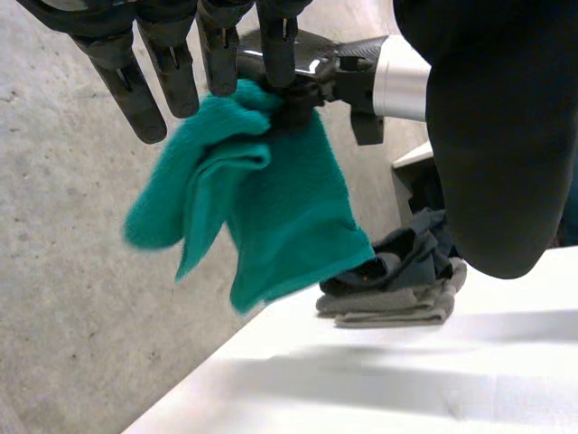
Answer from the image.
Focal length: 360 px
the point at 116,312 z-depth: 24.3 in.
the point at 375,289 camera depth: 23.9 in.
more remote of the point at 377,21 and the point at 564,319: The point at 377,21.
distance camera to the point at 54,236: 22.3 in.
